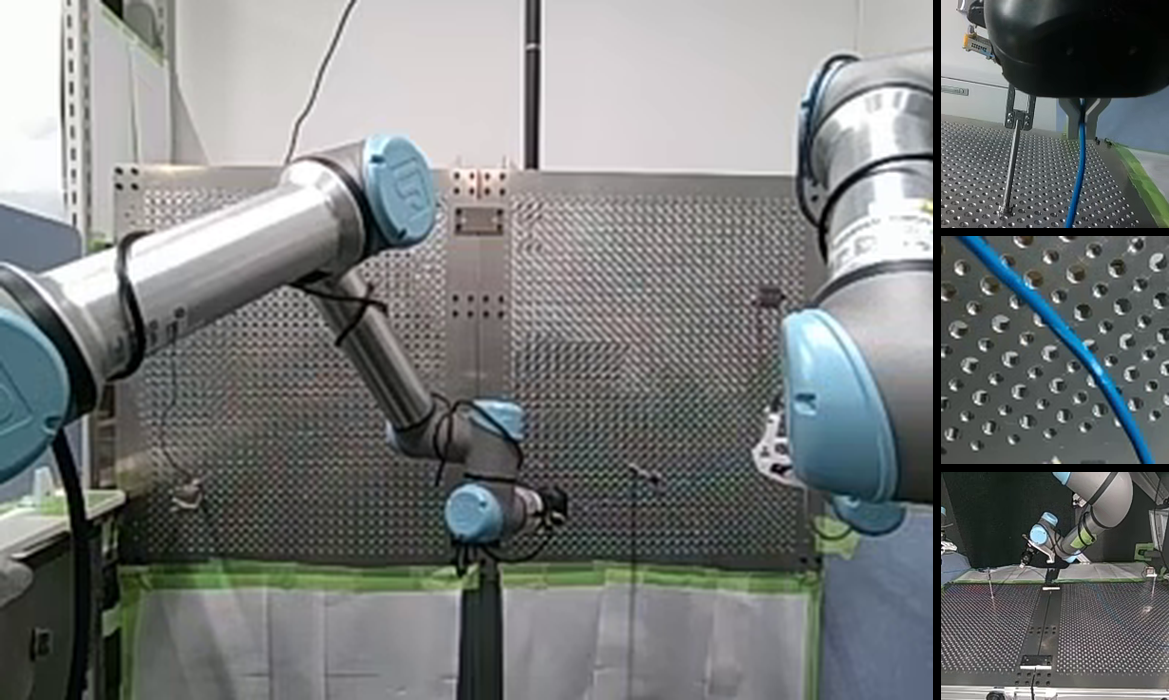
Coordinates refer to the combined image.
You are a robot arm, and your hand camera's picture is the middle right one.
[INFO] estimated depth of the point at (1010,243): 28 cm
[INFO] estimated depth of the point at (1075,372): 32 cm
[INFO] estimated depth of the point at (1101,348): 31 cm
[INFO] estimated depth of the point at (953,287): 30 cm
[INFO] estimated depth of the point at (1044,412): 33 cm
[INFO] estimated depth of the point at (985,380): 32 cm
